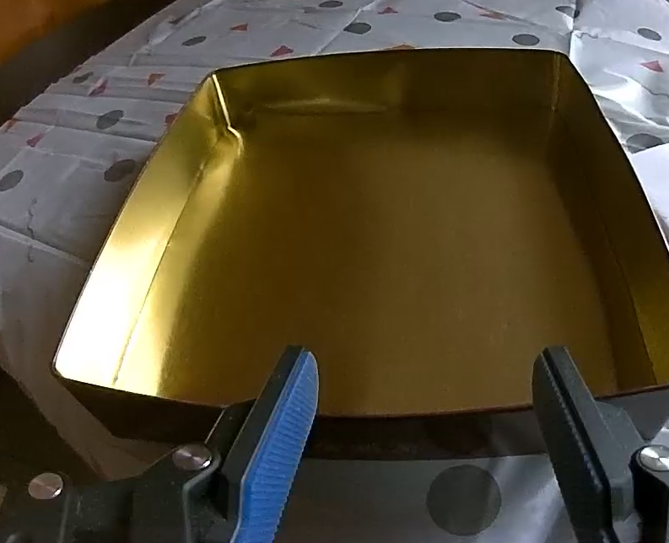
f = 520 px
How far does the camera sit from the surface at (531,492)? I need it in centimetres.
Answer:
about 19.4 centimetres
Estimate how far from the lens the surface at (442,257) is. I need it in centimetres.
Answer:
about 28.7 centimetres
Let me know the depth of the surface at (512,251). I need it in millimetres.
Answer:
about 282 millimetres
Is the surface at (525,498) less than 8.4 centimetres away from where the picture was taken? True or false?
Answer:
false
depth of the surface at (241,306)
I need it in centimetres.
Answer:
about 28.7 centimetres
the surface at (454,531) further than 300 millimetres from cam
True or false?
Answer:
false
